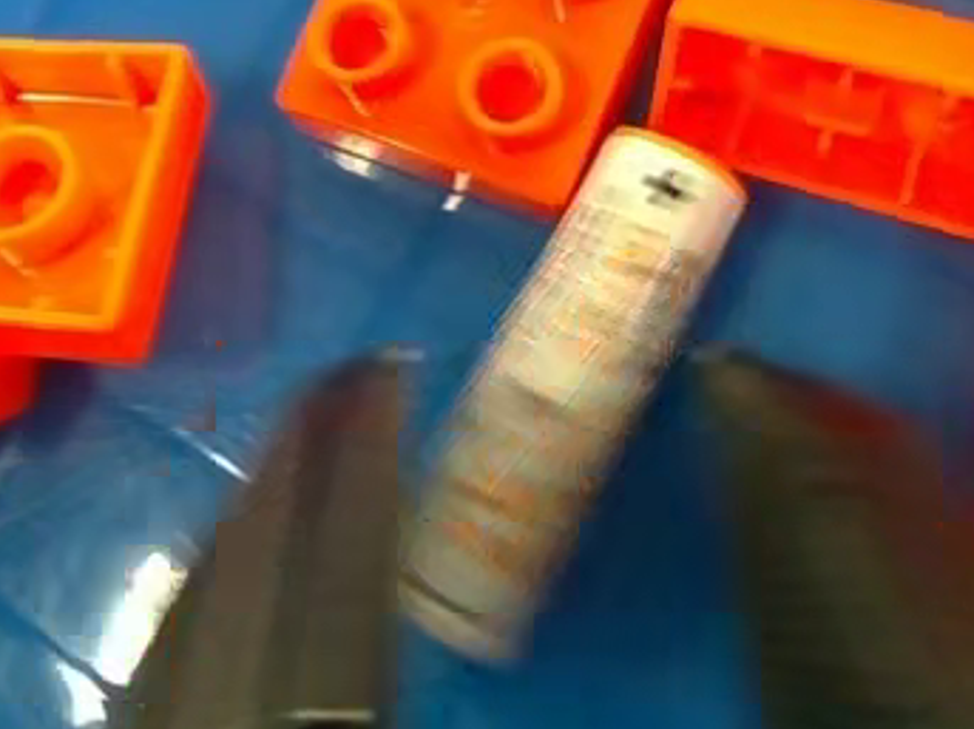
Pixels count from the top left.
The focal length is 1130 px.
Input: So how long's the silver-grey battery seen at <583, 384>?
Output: 4.9cm
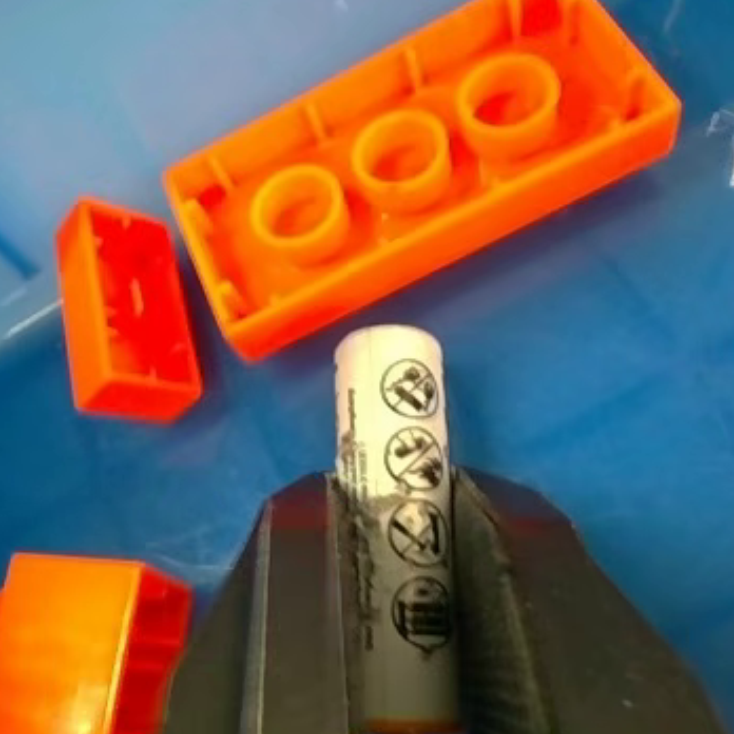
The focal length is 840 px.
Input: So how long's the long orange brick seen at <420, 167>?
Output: 6.3cm
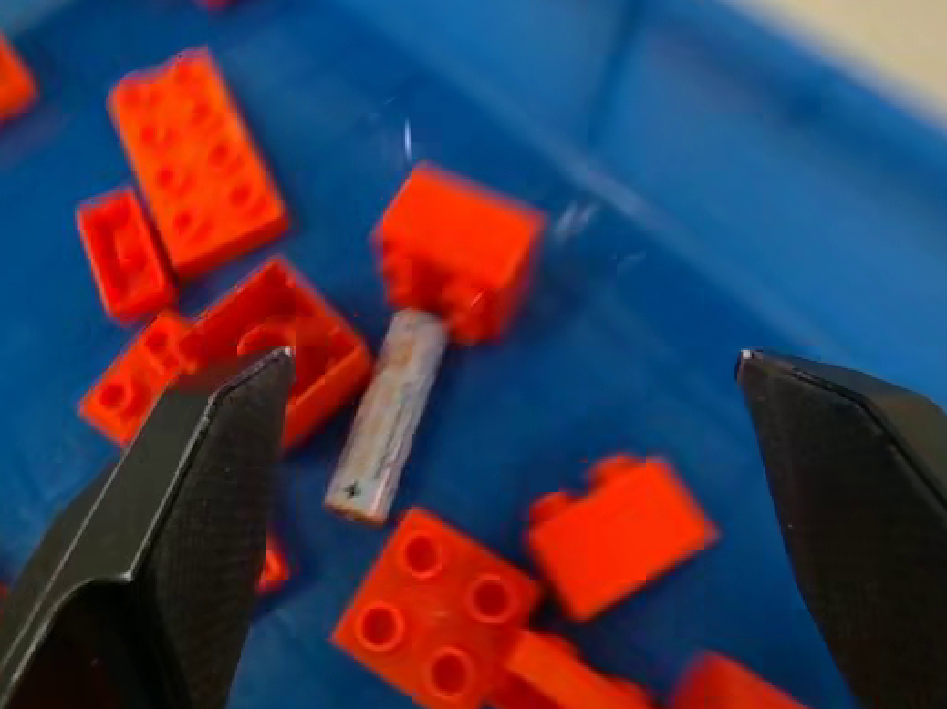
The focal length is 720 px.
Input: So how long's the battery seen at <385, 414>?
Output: 4.9cm
